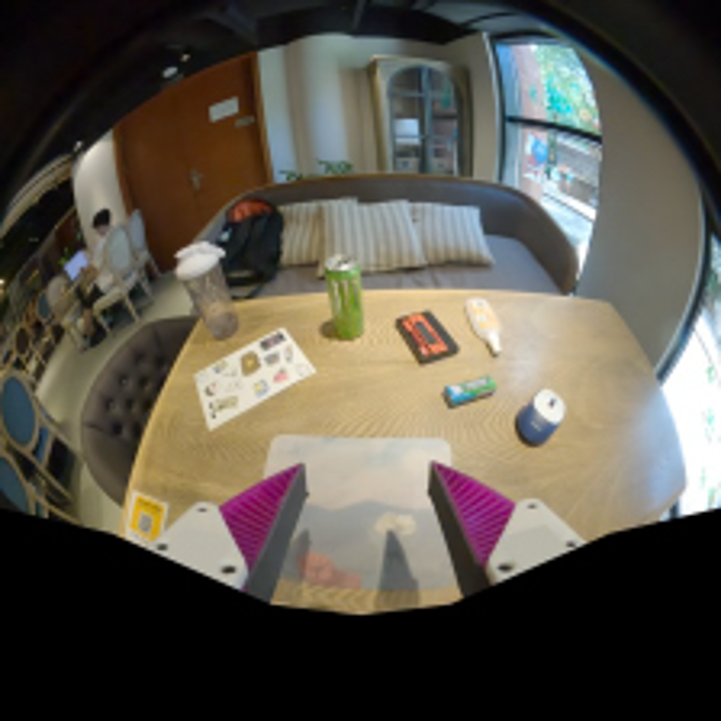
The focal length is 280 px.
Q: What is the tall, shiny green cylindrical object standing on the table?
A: A drink can
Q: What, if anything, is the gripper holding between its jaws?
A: The gripper is not holding anything.
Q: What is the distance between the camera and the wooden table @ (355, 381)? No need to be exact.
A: 47 centimetres
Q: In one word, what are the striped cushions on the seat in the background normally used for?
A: Comfort
